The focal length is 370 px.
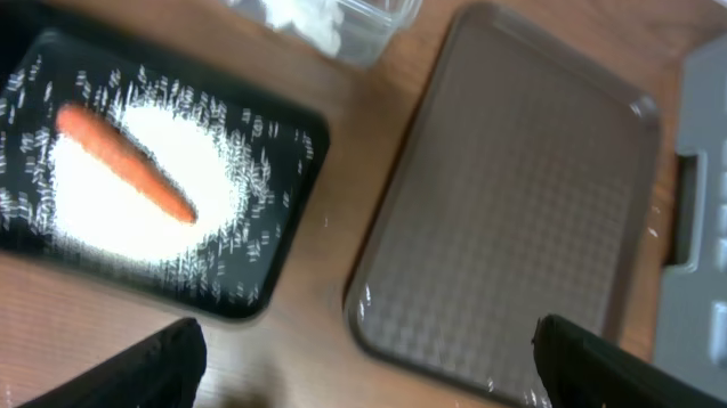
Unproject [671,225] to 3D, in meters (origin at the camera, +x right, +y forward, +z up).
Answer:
(0.385, 0.454, -0.026)

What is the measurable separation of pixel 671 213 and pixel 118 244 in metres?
0.607

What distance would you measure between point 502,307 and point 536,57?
0.971 feet

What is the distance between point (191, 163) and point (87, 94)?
0.332 feet

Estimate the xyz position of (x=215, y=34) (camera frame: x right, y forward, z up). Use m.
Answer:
(-0.140, 0.350, 0.160)

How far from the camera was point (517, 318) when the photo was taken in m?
0.383

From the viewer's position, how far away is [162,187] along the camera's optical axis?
0.302m

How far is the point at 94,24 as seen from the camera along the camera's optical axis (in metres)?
0.321

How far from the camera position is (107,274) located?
29.6 cm

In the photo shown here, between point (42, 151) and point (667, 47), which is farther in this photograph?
point (667, 47)

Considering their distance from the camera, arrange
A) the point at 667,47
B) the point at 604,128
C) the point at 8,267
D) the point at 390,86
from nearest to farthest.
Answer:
the point at 8,267, the point at 390,86, the point at 604,128, the point at 667,47

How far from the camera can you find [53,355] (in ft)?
0.928

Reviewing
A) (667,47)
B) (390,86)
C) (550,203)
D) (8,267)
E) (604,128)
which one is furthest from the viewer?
(667,47)

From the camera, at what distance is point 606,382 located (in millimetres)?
68

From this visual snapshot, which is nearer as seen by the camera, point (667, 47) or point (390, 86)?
point (390, 86)

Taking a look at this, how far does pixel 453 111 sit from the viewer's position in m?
0.399

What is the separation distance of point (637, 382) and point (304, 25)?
0.352 meters

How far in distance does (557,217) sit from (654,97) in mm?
238

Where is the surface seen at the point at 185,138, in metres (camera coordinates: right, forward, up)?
(-0.157, 0.327, 0.058)

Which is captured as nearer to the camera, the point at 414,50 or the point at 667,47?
the point at 414,50

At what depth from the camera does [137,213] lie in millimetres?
308

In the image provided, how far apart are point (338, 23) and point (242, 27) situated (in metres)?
0.106

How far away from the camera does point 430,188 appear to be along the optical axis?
37.9 cm
